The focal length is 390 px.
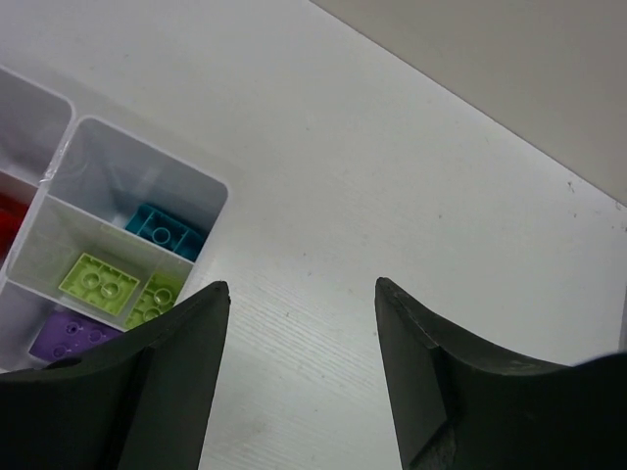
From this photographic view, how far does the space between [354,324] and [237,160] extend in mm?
195

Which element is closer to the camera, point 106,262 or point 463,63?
point 106,262

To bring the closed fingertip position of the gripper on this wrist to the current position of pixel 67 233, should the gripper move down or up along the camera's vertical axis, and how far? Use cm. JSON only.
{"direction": "up", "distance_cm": 2.2}

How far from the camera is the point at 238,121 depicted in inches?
15.47

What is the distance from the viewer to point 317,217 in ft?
1.272

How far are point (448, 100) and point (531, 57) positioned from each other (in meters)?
0.102

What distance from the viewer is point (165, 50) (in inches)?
15.46

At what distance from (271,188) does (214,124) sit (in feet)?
0.283

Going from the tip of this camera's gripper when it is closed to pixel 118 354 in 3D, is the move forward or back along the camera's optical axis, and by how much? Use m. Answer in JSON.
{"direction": "back", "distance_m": 0.070}

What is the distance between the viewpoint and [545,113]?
44.9 cm

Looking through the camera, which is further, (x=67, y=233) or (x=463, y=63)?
(x=463, y=63)

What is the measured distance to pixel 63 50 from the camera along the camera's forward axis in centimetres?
36.3

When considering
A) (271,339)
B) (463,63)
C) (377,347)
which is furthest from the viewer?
(463,63)

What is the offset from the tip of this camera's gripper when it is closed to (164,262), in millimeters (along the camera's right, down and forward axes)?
(-96, -2, 108)

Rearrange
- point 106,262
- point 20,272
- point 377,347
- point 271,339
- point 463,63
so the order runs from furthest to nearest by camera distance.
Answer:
point 463,63, point 377,347, point 271,339, point 106,262, point 20,272

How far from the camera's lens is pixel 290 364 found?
34.0 centimetres

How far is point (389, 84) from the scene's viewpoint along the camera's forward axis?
462 mm

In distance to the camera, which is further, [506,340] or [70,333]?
[506,340]

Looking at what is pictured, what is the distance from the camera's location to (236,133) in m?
0.389

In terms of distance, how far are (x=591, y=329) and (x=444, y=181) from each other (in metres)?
0.242

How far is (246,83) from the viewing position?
16.07 inches

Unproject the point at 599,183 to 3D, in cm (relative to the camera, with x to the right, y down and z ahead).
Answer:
(37.1, -7.1, 50.1)

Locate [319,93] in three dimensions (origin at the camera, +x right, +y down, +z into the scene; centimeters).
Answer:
(0.5, -16.1, 43.0)

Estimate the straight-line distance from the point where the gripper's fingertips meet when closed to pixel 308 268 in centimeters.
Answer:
22.1

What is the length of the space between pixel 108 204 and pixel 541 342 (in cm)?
44.9

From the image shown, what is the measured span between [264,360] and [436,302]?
18.5 cm

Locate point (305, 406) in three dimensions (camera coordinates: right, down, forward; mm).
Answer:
(-9, 146, 333)
